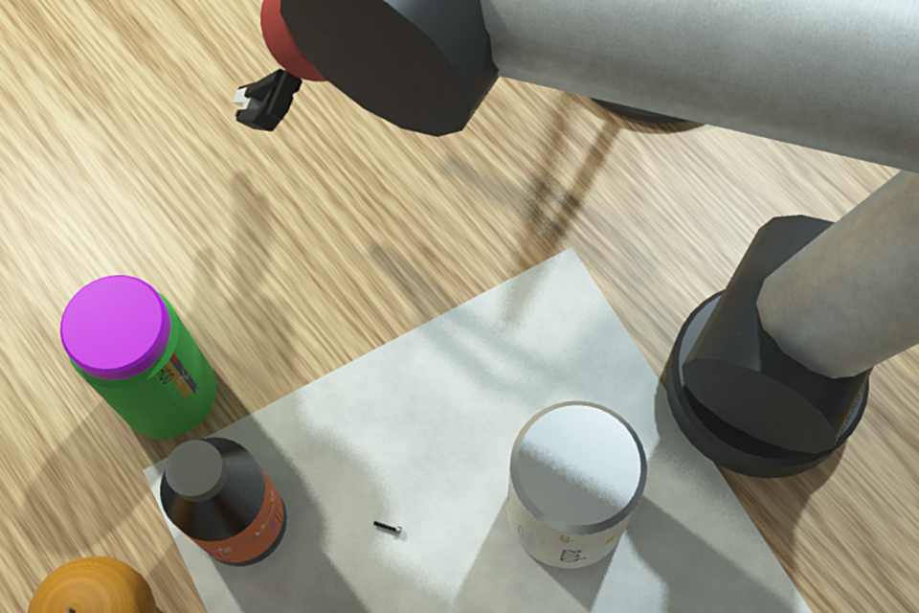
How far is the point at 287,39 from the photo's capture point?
59.8 centimetres

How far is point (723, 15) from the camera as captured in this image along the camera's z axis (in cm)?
42.0

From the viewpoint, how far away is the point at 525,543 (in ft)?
2.31

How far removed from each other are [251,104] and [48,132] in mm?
238

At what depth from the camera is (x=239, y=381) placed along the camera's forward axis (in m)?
0.77

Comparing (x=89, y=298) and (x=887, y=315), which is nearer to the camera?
(x=887, y=315)

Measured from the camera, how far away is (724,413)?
69.1cm

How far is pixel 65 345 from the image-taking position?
0.65 m

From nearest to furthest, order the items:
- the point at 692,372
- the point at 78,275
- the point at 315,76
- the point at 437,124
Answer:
the point at 437,124, the point at 315,76, the point at 692,372, the point at 78,275

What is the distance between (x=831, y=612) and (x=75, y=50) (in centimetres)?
65.4

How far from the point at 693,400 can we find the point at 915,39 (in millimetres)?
358

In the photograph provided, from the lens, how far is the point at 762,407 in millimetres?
653

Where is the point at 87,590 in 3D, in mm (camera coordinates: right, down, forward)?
(-208, 159, 658)

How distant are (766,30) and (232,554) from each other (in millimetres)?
437

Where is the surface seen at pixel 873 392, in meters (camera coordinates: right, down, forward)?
(0.267, 0.055, 0.759)

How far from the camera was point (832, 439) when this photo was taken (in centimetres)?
63.8

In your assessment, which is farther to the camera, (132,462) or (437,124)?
(132,462)
